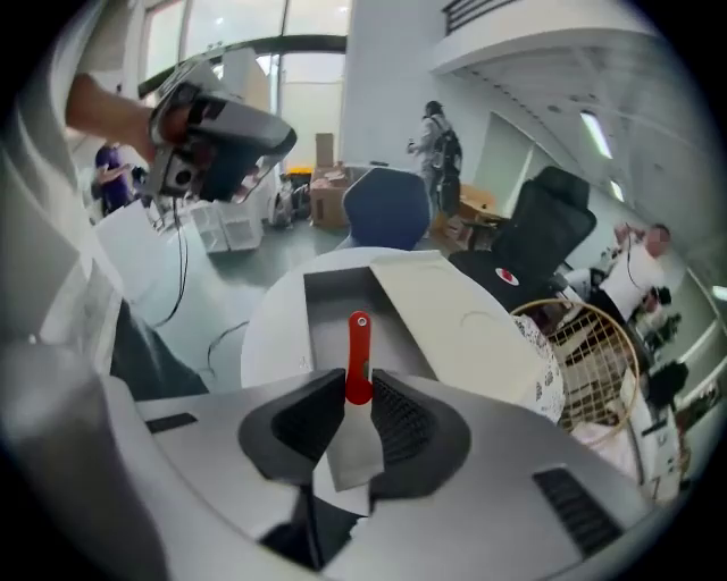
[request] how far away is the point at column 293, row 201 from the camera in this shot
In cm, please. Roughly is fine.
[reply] Around 203cm
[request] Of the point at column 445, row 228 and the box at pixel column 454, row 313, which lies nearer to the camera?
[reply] The box at pixel column 454, row 313
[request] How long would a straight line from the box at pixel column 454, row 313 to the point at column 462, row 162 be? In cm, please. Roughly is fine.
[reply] Around 343cm
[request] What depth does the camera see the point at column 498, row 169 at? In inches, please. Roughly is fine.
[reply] Around 95in
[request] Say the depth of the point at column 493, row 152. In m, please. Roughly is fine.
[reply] Around 2.20m
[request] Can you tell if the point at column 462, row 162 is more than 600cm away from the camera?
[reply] No
